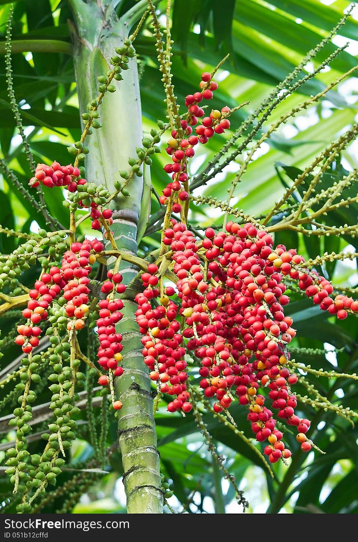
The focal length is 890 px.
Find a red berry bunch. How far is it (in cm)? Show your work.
Location: (232, 323)
Opposite edges: (173, 219), (279, 457)
Span in the image = √((279 − 173)² + (457 − 219)²) = 261 px
Actual span ≈ 42.0 cm
Distance = focal length × actual span ÷ span in the image = 890 × 42.0 ÷ 261 = 143.2 cm
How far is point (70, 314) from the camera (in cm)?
143.3
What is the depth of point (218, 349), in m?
1.393
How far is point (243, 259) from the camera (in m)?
1.425
